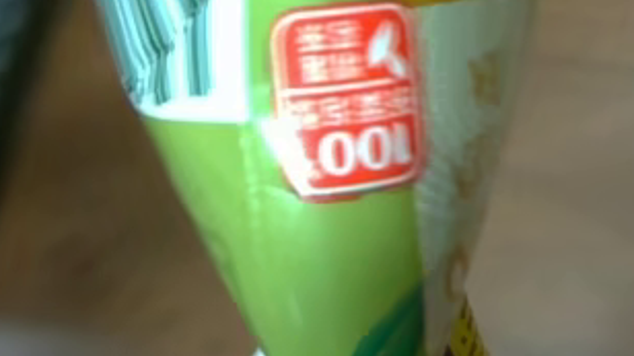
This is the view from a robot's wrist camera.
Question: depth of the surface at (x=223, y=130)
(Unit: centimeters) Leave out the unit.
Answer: 6

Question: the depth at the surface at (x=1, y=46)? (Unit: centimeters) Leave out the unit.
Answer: 56

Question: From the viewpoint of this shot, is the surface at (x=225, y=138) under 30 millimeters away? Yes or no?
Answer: No.

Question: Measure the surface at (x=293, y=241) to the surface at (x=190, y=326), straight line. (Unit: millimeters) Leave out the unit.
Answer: 432

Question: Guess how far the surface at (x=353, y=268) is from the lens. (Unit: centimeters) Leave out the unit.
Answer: 6

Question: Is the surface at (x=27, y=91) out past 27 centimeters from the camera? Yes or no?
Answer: Yes.

